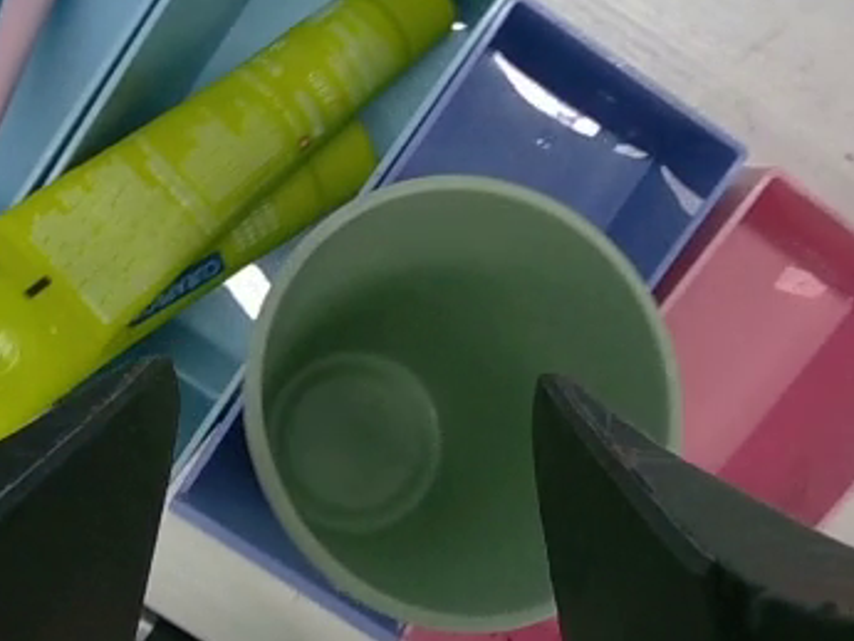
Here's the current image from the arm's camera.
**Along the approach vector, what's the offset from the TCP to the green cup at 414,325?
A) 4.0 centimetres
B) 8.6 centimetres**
B

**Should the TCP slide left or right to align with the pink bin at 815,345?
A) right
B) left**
A

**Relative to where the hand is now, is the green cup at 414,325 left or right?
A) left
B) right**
B

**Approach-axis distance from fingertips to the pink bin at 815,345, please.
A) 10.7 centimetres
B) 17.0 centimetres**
A

